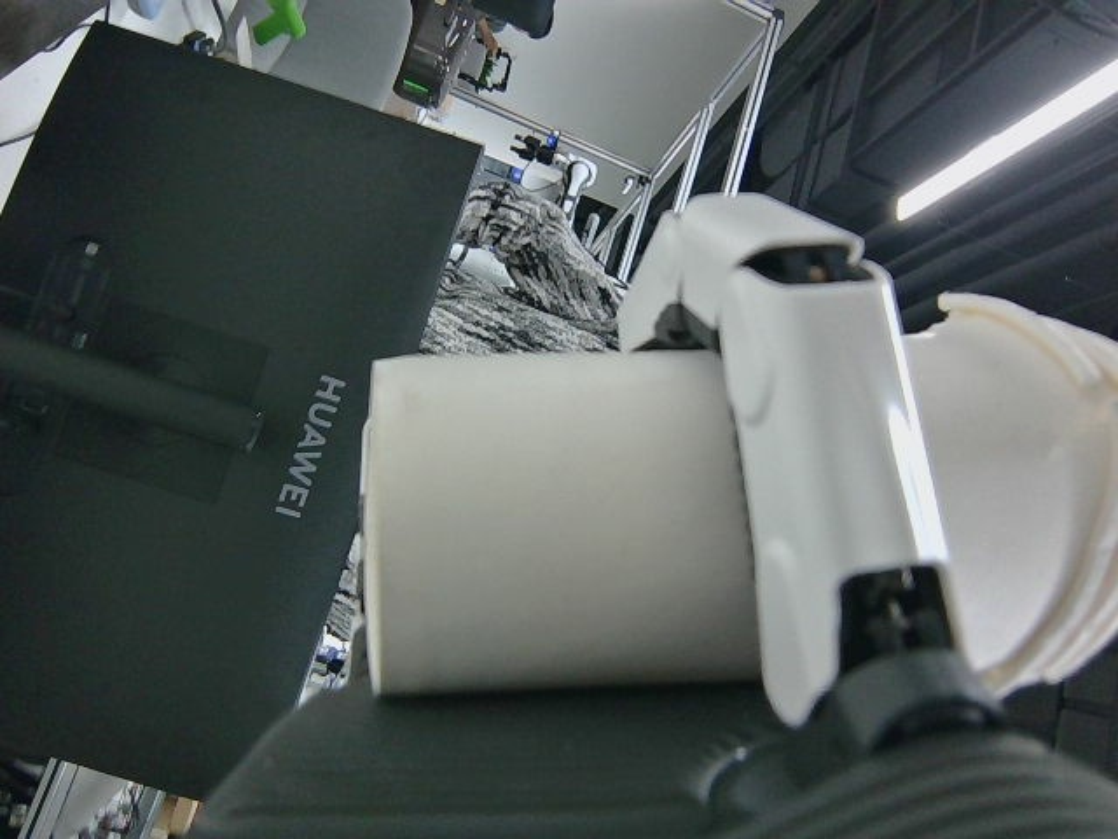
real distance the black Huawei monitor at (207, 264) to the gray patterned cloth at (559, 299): 78 cm
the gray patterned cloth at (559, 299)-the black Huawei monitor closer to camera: the black Huawei monitor
